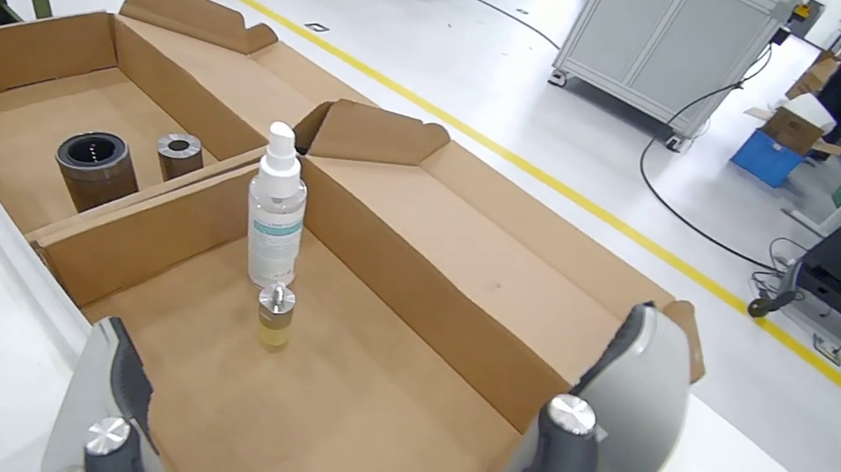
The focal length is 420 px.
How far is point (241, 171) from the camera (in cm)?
34.1
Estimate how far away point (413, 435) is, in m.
0.301
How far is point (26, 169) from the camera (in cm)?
38.9
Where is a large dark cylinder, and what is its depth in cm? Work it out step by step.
Position in the image: (91, 170)
Edge pixels: (64, 179), (130, 155)
Size in the image = sqrt((130 - 64)**2 + (179 - 155)**2) = 70 px
Actual size ~ 5.1 cm
Distance from the camera = focal length * actual size / size in the image = 420 * 5.1 / 70 = 30.6 cm
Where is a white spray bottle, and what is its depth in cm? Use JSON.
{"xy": [277, 212], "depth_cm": 29.0}
